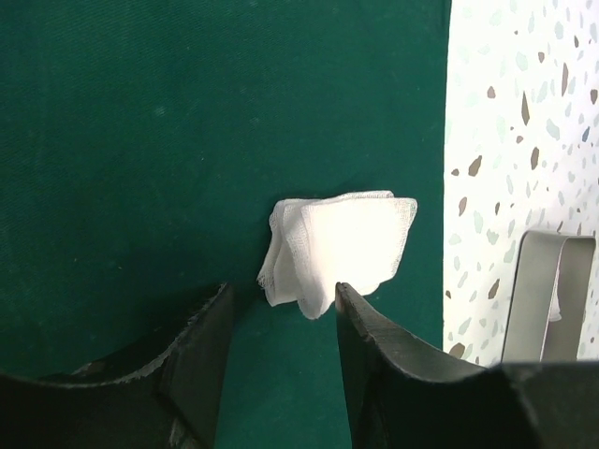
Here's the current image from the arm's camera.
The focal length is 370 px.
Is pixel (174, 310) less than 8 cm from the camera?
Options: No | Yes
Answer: No
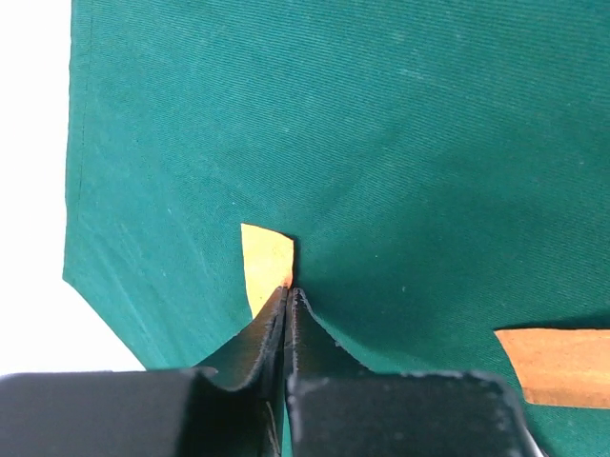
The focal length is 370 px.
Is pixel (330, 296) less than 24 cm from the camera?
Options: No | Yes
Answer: Yes
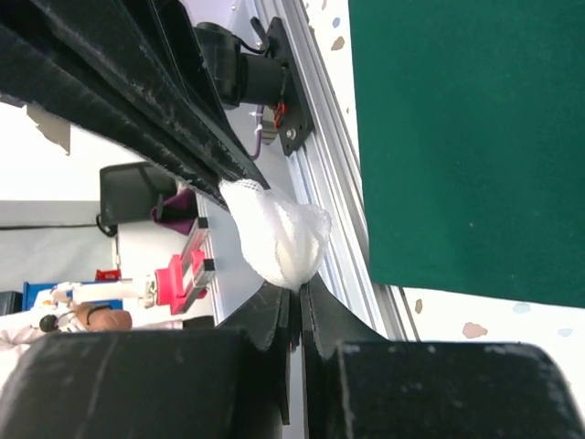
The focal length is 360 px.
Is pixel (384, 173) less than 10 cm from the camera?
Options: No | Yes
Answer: No
